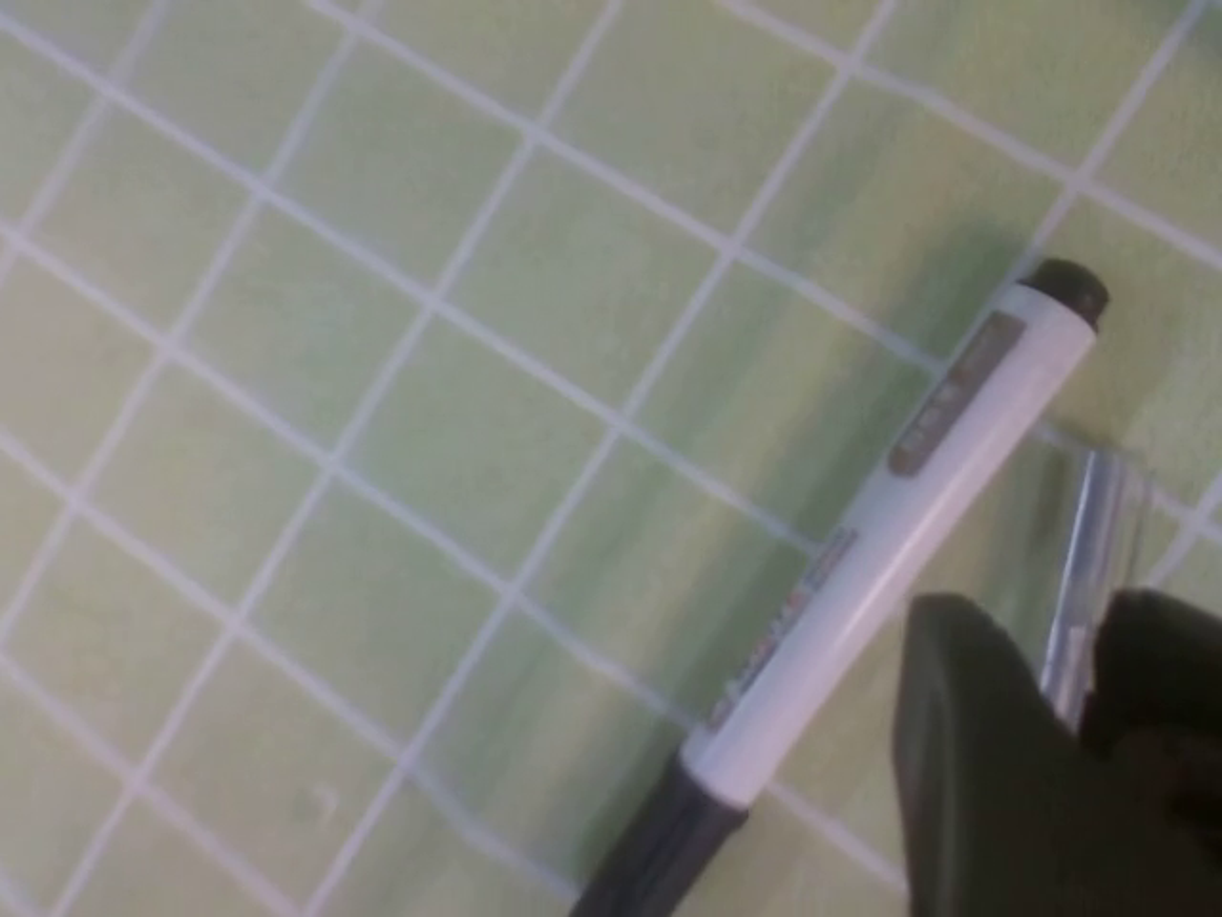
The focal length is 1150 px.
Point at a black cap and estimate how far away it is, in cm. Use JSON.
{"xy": [661, 835], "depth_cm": 20.9}
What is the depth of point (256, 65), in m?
0.26
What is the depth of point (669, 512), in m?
0.23
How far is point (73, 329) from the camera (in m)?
0.27
